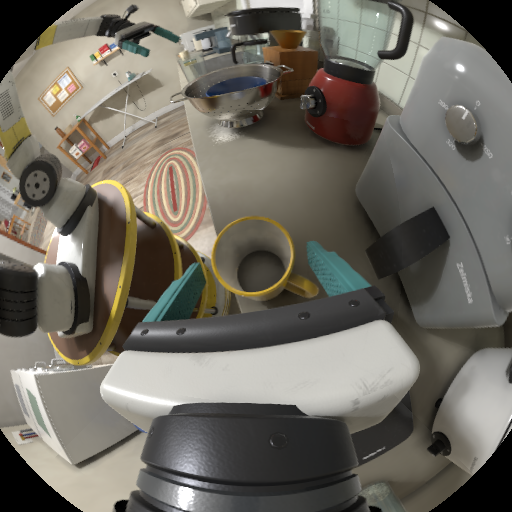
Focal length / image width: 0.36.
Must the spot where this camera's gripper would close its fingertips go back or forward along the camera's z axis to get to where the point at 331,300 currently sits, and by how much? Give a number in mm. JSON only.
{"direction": "back", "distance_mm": 116}

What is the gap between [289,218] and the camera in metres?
0.292

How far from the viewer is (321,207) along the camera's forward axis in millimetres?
291

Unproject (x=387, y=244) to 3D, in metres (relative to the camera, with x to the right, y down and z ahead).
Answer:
(0.120, -0.010, 0.140)

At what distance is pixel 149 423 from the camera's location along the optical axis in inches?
1.50

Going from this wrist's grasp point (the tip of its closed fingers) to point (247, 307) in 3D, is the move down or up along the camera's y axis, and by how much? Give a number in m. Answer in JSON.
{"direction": "down", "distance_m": 0.066}

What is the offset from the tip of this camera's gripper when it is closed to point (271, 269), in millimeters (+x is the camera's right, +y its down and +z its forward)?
(24, 12, 79)

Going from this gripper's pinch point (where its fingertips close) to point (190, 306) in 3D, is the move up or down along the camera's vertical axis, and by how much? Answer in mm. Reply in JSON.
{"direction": "down", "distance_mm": 34}

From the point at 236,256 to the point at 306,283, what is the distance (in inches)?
4.29

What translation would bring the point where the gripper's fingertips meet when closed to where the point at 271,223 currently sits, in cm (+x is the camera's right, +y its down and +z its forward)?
(1.7, -4.0, 0.0)

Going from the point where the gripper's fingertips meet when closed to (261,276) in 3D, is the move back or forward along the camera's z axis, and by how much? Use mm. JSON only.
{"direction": "forward", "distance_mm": 78}

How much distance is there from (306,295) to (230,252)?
0.343ft

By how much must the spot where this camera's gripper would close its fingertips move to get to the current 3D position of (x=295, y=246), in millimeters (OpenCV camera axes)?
(61, -22, 91)

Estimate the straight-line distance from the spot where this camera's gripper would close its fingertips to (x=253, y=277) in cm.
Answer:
8.2

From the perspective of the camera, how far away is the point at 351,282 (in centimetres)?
9.5

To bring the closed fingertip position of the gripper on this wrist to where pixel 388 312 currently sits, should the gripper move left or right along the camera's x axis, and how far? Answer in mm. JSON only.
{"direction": "right", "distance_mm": 61}

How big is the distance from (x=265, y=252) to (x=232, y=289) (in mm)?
116

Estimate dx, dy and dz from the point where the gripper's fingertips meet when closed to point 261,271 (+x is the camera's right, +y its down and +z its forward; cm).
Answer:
(1.0, 1.5, 8.0)

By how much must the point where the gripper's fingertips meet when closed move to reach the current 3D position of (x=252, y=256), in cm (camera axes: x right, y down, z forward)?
(-0.3, -0.7, 8.8)

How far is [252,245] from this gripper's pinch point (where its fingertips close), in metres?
0.072
